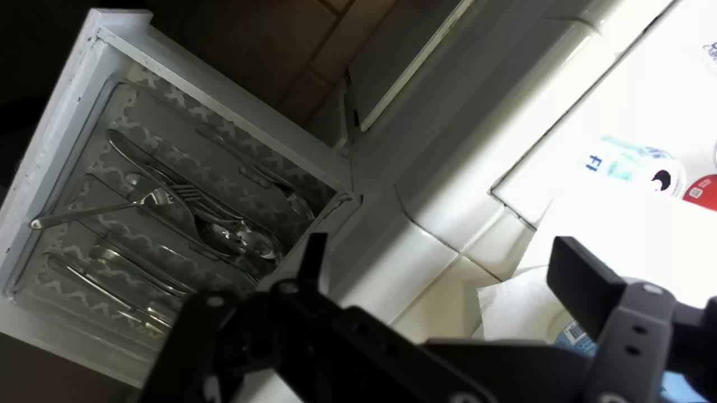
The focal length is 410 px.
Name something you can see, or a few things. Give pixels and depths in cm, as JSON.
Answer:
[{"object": "fork", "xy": [91, 212], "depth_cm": 50.1}]

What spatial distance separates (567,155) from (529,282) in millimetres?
101

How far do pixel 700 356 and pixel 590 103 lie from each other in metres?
0.206

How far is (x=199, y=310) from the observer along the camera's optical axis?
102 mm

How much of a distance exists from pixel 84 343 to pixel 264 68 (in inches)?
38.76

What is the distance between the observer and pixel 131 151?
0.476 meters

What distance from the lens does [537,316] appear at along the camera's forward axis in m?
0.325

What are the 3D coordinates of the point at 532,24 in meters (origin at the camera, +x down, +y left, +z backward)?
(-0.139, -0.133, -0.320)

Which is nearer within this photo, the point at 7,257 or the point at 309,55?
the point at 7,257

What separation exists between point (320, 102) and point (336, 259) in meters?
1.056

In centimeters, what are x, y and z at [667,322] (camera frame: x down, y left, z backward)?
(2.9, -7.3, -9.9)

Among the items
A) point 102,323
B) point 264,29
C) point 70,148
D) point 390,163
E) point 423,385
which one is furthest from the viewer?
point 264,29

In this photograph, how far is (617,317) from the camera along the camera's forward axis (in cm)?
9.6

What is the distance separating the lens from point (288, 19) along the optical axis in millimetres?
1241

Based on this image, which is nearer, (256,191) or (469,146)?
(469,146)

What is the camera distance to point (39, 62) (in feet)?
3.627

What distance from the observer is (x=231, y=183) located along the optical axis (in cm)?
49.6

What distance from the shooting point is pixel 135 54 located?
0.366 meters
